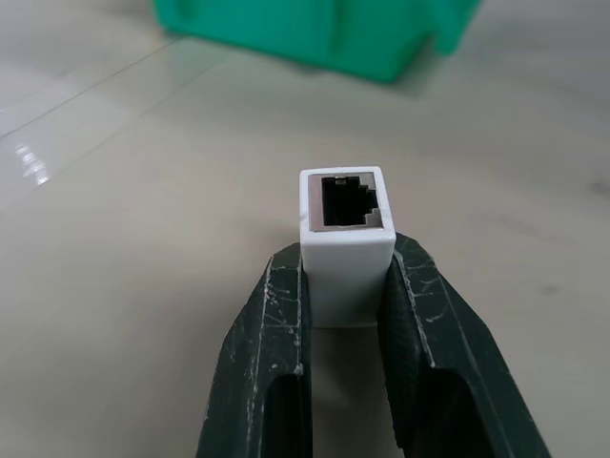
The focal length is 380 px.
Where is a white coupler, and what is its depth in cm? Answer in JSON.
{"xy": [345, 239], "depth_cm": 7.2}
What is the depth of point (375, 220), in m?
0.074
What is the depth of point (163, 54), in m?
0.200
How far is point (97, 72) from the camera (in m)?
0.187
